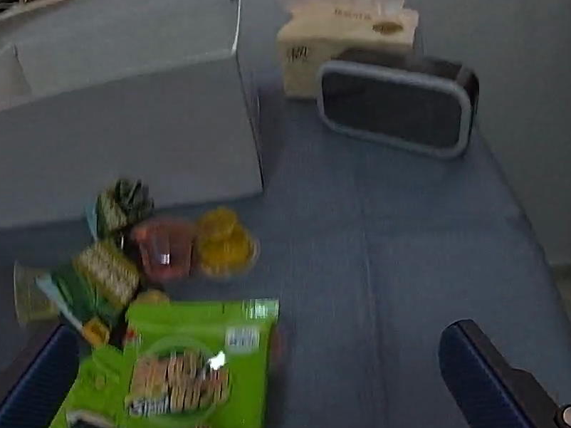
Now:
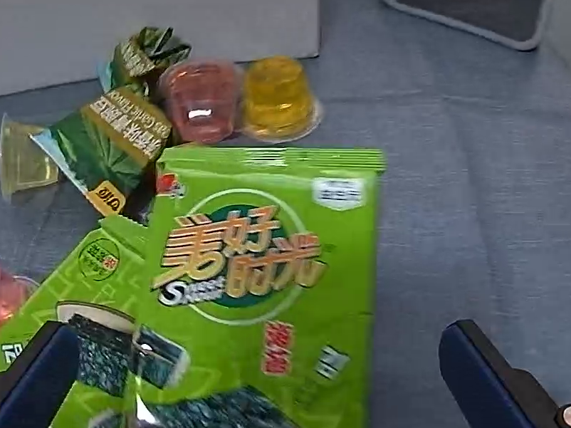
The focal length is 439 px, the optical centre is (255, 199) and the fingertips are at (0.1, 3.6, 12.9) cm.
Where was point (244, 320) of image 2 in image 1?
[181, 426]
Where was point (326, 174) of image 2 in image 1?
[235, 325]
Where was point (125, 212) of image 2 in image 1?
[110, 342]
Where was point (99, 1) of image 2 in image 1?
[80, 160]
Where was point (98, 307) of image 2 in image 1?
[93, 411]
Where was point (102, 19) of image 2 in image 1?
[84, 165]
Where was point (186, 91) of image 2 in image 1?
[151, 242]
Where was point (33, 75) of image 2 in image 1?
[33, 213]
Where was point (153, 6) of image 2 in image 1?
[125, 156]
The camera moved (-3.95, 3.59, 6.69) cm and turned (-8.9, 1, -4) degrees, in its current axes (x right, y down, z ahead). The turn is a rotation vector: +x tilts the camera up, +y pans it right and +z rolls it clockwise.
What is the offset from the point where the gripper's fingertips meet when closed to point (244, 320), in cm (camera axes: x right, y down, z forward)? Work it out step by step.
In image 1: (181, 426)
Lens distortion: too large to triangulate
Depth: about 12.3 cm
Right of the camera = (x - centre x) * depth / focal length = (244 - 255) * 12.3 / 439 = -0.3 cm
Down from the camera = (y - centre y) * depth / focal length = (320 - 199) * 12.3 / 439 = 3.4 cm
From the fingertips = (right, down, depth) - fingertips = (-0.3, 3.4, 12.3) - (0.1, 3.6, 12.9) = (-0.4, -0.2, -0.6) cm
Between the fingers? yes
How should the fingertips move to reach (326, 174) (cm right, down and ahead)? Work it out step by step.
In image 1: (235, 325)
Lens distortion: small
Corrected for the turn = (235, 325) rotated by (8.9, -1, 4) degrees = (222, 252)
Shift in x = 222 - 326 = -104 px
Pixels from centre = 222 - 255 = -33 px
Depth = (focal length * move right - pixels from centre * move ahead) / shift = (439 * (-3.95) - (-33) * 6.69) / (-104) = (-1734.05 - (-220.77)) / (-104) = -1513.28 / (-104) = 14.6 cm
Right of the camera = (x - centre x) * depth / focal length = (326 - 255) * 14.6 / 439 = 2.4 cm
Down from the camera = (y - centre y) * depth / focal length = (174 - 199) * 14.6 / 439 = -0.8 cm
From the fingertips = (right, down, depth) - fingertips = (2.4, -0.8, 14.6) - (0.1, 3.6, 12.9) = (2.3, -4.4, 1.7) cm
Between the fingers? no
